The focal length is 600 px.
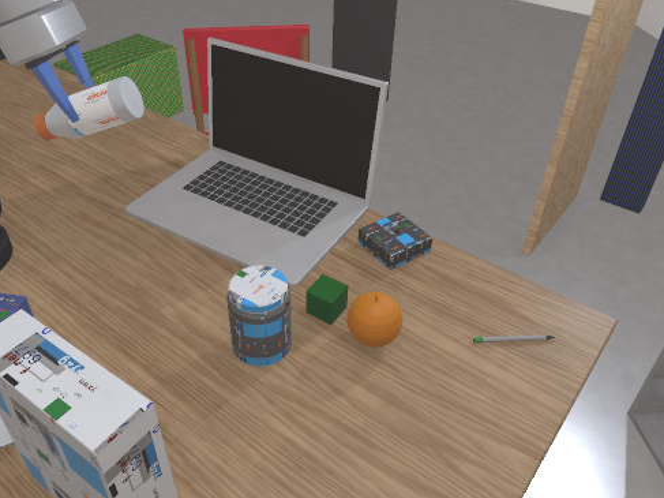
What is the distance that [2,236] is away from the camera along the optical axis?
3.021 ft

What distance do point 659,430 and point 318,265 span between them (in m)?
1.394

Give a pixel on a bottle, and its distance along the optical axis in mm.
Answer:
(93, 111), 612 mm

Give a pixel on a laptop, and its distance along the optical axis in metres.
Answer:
[274,163], 1.114 metres

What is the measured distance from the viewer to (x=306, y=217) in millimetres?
1017

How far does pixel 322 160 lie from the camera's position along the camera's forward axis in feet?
3.466

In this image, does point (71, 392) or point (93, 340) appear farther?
point (93, 340)

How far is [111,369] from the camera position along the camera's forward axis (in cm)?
77.8

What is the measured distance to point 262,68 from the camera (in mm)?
1032

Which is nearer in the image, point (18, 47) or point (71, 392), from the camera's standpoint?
point (71, 392)

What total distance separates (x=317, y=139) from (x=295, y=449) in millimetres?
543

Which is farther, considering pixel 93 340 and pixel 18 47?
pixel 93 340

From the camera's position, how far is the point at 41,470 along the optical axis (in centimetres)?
60.8

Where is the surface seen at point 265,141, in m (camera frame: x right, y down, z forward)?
(-0.124, -0.200, 1.102)

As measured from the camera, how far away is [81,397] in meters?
0.486

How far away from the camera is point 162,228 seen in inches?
39.12

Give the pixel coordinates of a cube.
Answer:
[326,299]

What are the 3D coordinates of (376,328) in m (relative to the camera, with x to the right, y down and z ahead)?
(0.057, 0.101, 0.777)

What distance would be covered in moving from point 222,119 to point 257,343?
53.6cm

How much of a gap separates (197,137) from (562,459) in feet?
4.408
